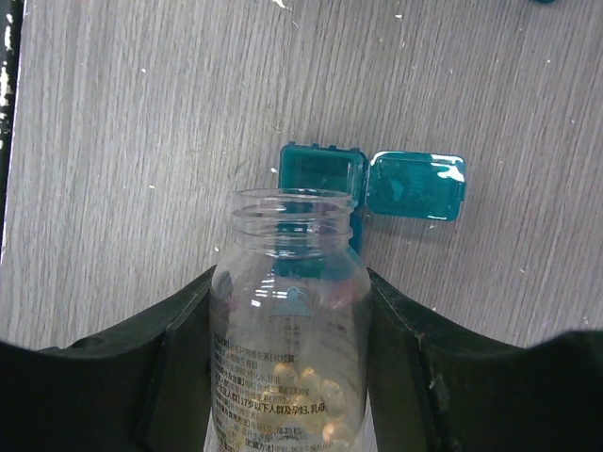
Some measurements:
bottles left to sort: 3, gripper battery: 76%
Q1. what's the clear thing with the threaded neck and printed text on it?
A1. It's a clear, open-topped bottle or jar with some pale yellowish pieces visible in it.

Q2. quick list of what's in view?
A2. clear bottle, teal plastic case with open lid, black gripper fingers, grey wood-grain surface

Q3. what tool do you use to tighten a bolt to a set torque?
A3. a torque wrench

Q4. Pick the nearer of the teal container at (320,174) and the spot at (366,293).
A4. The spot at (366,293), it seems.

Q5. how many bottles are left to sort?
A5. There are 3 bottles left to sort.

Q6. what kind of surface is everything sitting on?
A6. It's a greyish surface with a wood-grain look.

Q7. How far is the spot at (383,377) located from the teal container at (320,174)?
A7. 0.092 m or so.

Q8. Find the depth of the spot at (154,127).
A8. Its depth is about 0.180 m.

